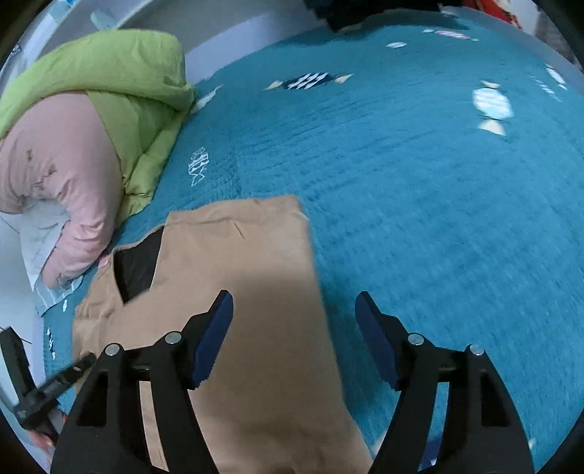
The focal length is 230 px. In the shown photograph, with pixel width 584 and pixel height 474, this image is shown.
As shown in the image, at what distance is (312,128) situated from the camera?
270 millimetres

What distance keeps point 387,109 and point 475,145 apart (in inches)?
4.81

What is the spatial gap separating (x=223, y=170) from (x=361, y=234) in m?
0.21

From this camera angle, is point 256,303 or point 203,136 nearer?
point 256,303

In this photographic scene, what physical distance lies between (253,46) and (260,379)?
89.7cm

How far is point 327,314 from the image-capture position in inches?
6.59

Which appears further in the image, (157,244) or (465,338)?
(157,244)

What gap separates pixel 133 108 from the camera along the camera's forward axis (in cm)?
29.0

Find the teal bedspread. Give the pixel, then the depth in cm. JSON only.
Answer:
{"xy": [419, 182], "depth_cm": 18.4}

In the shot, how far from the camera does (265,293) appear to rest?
6.47 inches

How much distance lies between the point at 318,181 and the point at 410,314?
6.11 inches

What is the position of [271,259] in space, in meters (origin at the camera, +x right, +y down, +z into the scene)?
(-0.016, 0.017, 0.175)

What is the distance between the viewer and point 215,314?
0.09m

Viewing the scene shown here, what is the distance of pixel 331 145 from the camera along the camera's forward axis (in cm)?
24.3

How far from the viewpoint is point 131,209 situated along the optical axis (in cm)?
35.4

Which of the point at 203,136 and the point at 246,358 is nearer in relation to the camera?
the point at 246,358

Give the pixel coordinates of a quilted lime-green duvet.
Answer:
[120, 73]

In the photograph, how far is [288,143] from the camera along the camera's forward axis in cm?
27.3

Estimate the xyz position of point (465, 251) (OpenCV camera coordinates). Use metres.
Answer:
(0.141, 0.011, 0.143)
